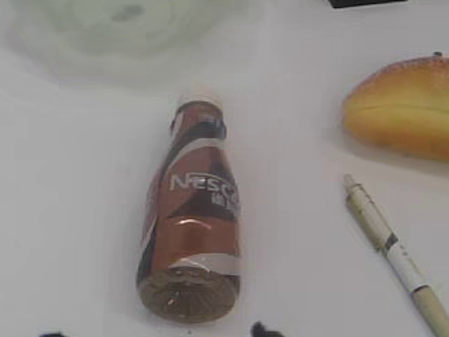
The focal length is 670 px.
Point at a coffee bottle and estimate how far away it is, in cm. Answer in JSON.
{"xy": [190, 259], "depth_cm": 35.5}
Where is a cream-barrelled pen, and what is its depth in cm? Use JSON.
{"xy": [360, 204], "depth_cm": 44.4}
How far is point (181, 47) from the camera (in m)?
0.552
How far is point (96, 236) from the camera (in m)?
0.431
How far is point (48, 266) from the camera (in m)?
0.416
